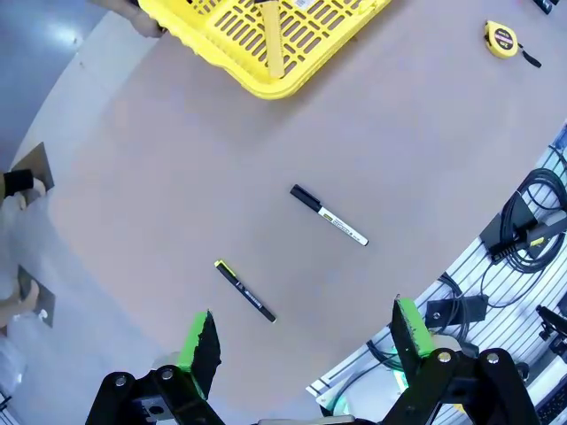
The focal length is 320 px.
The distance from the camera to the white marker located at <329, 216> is 470 mm.
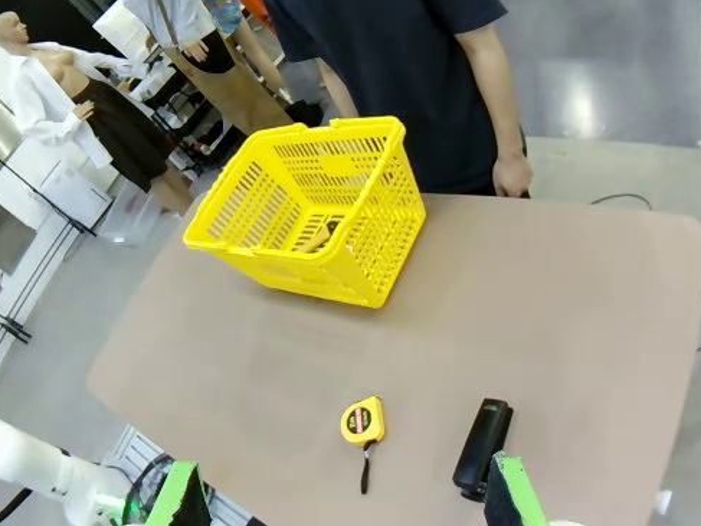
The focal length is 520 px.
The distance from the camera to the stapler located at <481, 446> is 529 mm.
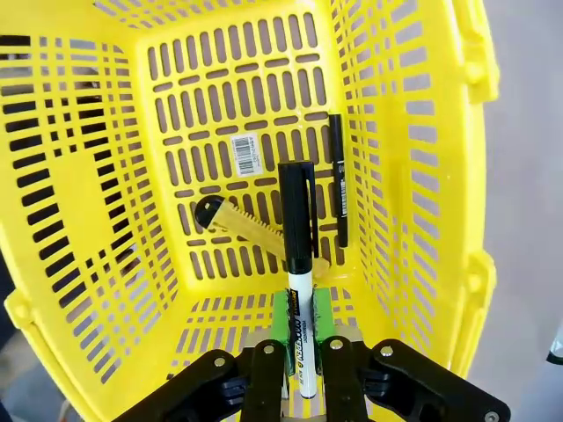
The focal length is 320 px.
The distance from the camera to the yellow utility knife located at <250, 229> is 304 mm.
